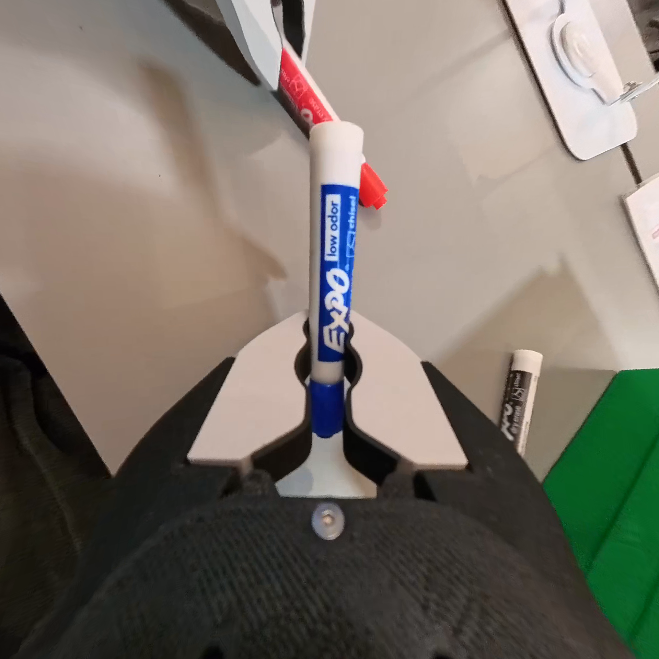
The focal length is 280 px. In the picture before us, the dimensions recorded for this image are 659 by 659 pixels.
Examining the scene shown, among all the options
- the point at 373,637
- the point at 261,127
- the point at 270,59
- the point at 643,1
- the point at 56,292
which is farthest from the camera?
the point at 643,1

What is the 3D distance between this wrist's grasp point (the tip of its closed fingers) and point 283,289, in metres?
0.041

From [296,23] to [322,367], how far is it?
0.651 feet

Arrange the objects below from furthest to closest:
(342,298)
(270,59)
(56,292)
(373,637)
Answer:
(270,59)
(56,292)
(342,298)
(373,637)

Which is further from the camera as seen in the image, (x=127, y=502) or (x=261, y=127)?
(x=261, y=127)

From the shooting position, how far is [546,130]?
0.943ft

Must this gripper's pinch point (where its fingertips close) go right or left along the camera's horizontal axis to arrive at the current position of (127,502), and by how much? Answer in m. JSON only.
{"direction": "left", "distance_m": 0.041}

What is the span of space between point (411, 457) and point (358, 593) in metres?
0.030

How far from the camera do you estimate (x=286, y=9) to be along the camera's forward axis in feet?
0.521

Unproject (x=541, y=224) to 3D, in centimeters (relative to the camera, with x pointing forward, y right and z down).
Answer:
(26.7, 20.4, -10.2)

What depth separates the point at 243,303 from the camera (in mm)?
161

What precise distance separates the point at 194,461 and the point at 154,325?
105mm

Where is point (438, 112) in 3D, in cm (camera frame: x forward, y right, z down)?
(23.5, 9.2, -18.4)

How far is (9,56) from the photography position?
0.440 feet

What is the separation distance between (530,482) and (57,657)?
0.279 ft

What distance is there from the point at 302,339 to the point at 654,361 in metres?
0.429

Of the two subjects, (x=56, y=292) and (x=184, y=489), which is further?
(x=56, y=292)

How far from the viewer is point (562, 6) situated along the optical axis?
316mm

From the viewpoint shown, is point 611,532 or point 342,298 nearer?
point 342,298

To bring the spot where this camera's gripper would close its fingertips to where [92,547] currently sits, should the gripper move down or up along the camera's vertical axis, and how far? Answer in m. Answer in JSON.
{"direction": "down", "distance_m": 0.046}

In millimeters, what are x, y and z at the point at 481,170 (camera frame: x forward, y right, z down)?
(246, 135, -142)

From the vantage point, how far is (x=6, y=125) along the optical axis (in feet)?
0.429

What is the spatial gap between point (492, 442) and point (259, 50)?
0.697 feet

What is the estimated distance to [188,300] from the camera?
15.1 cm

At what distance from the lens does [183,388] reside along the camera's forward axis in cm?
14.5

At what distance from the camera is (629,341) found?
29.7cm

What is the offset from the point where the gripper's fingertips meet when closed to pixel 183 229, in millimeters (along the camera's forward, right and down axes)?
(8, -81, -49)
